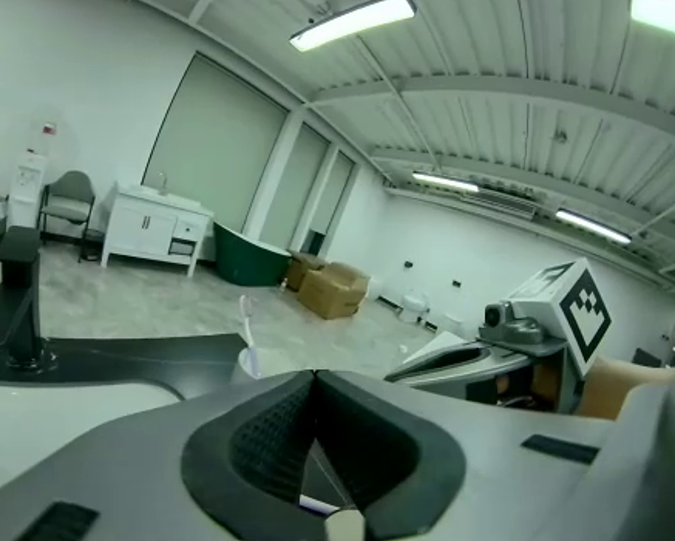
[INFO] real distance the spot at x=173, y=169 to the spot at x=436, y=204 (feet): 17.3
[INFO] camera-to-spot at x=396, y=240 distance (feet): 18.7
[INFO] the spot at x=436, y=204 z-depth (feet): 17.2
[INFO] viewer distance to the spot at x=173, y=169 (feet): 7.7
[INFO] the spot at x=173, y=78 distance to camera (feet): 5.9
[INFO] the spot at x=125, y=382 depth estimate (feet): 0.8
